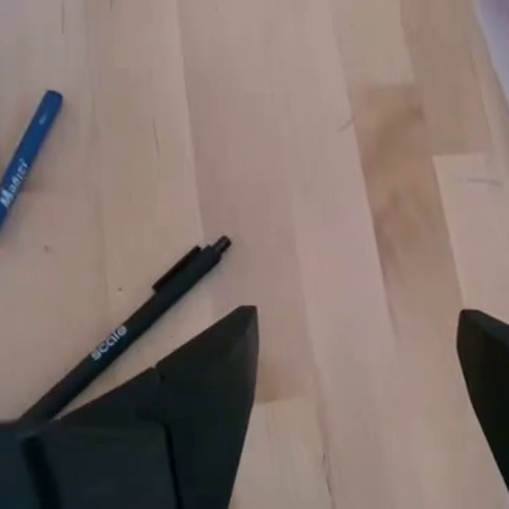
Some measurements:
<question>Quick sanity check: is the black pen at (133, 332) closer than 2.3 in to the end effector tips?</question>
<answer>no</answer>
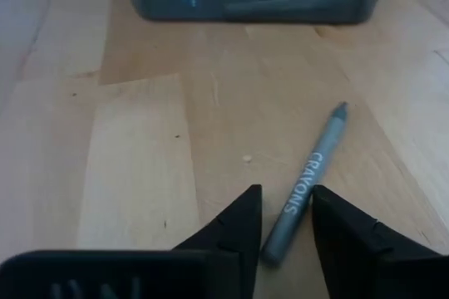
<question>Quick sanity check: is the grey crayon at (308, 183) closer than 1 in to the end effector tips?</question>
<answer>yes</answer>
